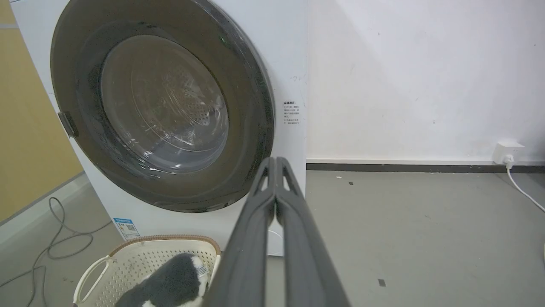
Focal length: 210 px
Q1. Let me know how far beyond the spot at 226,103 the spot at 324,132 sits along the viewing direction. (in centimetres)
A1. 58.0 cm

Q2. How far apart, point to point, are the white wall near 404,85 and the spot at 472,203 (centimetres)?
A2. 54.6 cm

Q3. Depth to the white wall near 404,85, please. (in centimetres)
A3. 84.3 cm

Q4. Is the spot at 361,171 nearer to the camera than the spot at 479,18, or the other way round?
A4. the spot at 479,18

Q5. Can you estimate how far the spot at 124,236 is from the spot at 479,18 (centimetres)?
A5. 148.0 cm

